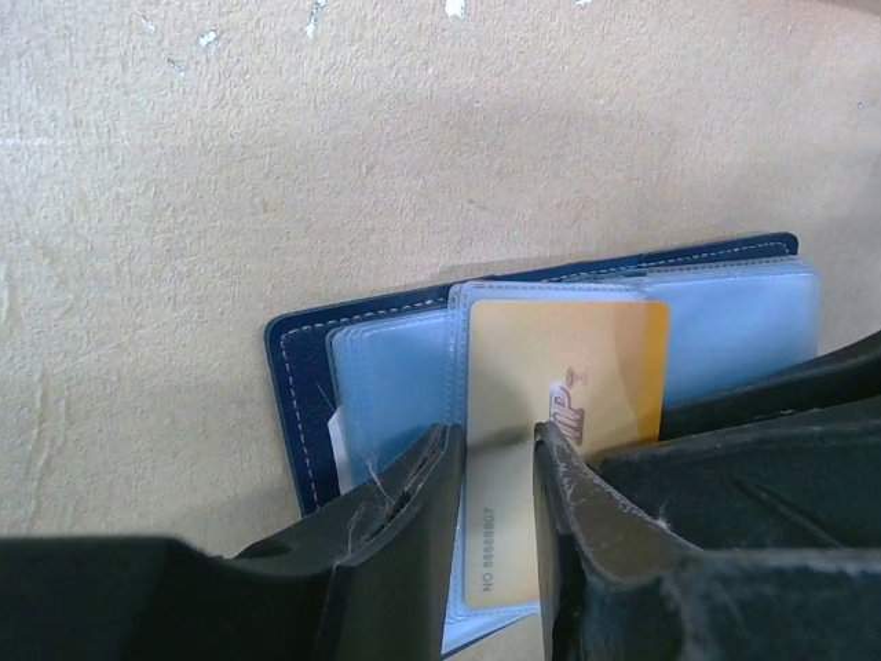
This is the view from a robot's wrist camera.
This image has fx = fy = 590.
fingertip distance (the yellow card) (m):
0.027
